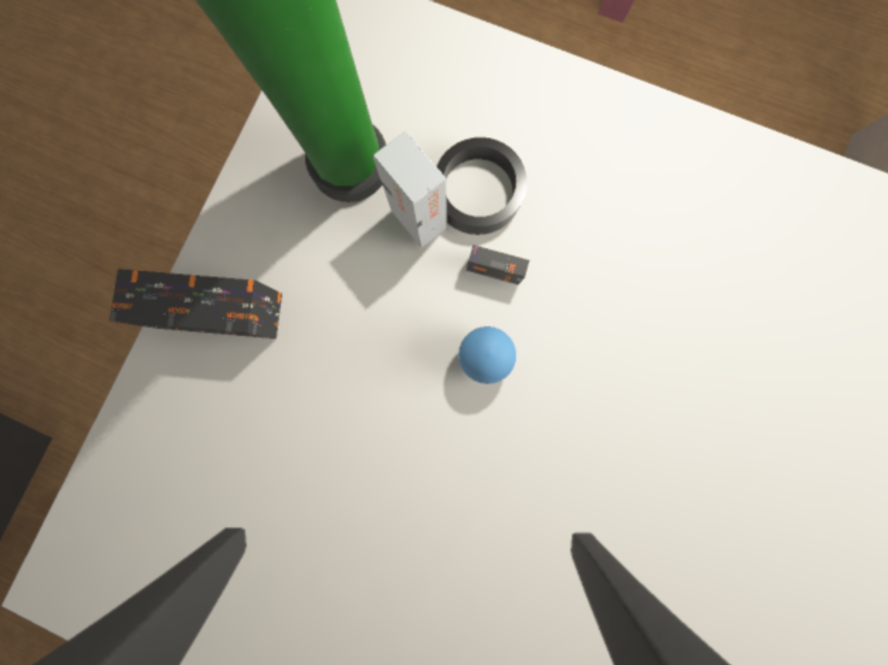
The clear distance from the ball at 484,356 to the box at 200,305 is 8 inches.
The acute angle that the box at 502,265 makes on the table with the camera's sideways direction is 16 deg.
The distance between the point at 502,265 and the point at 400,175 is 5 inches.
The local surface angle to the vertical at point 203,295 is 90 deg.
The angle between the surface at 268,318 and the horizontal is 90 deg.
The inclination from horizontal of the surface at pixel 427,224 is 90 deg.
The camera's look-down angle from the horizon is 84 deg.
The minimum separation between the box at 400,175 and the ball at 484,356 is 4 inches.
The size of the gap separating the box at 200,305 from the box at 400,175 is 6 inches.
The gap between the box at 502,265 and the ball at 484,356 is 2 inches.
